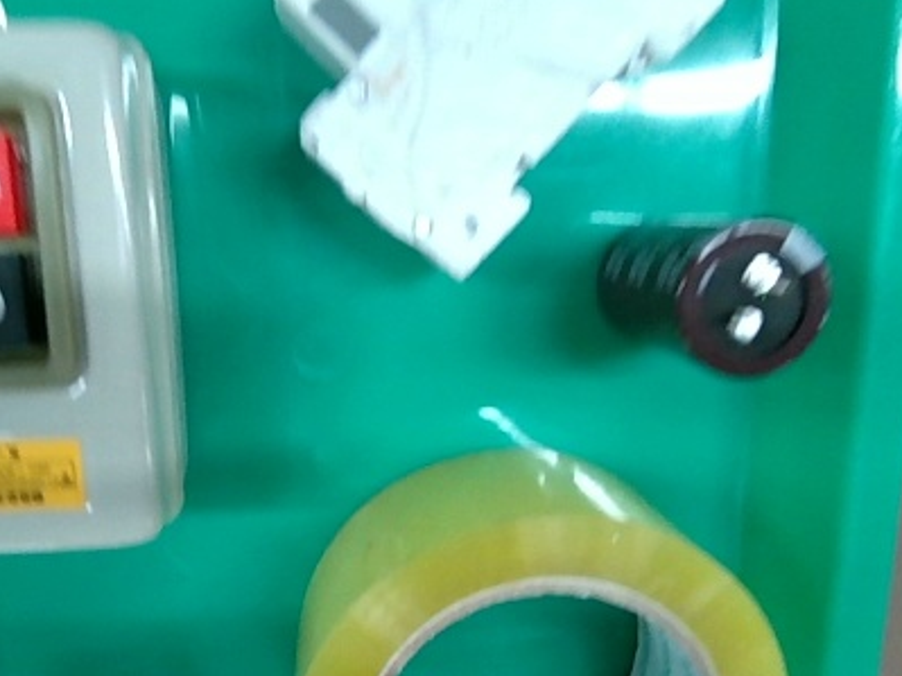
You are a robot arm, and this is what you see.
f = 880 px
Looking at the green tray and the black cap, the one further back is the green tray.
The tape is at a depth of 186 mm.
The physical width of the black cap comes out to 27 mm.
The z-distance from the camera to the white breaker is 164 mm.
The green tray at (292,392) lies at a distance from the black cap at (731,297) of about 100 mm.
